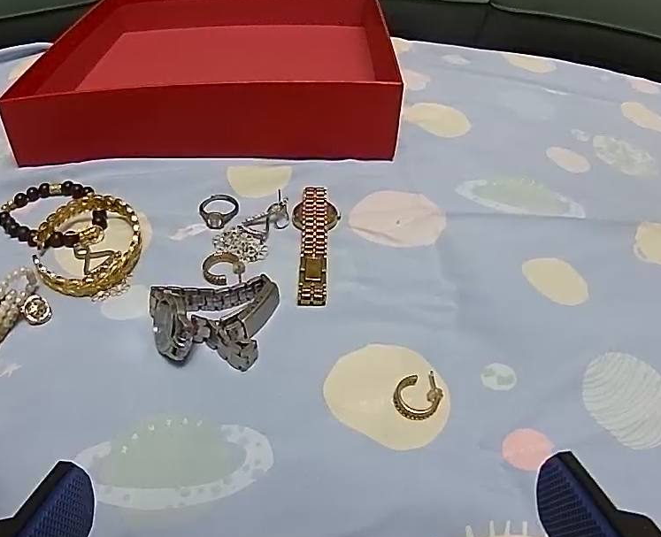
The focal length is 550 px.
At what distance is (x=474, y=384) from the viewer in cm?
20.2

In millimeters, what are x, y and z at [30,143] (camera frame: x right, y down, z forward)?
(-183, -79, 292)

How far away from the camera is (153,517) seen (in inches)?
6.25

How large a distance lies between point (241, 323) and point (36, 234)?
0.121 meters

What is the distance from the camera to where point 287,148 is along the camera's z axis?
12.00 inches

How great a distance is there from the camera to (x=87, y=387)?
194 mm

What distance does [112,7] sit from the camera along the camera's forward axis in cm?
43.4

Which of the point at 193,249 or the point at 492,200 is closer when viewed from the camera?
the point at 193,249

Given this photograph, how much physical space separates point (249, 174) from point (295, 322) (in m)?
0.108

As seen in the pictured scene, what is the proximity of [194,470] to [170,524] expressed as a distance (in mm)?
22

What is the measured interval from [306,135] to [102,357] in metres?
0.165

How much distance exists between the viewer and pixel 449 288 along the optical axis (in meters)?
0.239

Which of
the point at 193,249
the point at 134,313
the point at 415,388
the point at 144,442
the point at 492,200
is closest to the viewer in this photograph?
the point at 144,442

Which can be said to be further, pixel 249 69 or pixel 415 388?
pixel 249 69

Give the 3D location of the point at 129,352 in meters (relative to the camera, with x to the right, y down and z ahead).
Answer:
(-0.081, 0.033, 0.208)

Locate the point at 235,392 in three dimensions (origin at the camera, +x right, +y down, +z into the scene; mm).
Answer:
(-35, 46, 196)

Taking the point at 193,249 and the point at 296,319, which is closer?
the point at 296,319

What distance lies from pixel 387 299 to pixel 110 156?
18.9cm

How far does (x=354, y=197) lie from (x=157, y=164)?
11.6 cm

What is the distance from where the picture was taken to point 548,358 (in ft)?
0.695

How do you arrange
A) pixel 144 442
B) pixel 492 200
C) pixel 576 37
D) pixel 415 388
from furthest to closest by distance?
pixel 576 37
pixel 492 200
pixel 415 388
pixel 144 442

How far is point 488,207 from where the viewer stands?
284 millimetres

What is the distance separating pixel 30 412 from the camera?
0.601ft
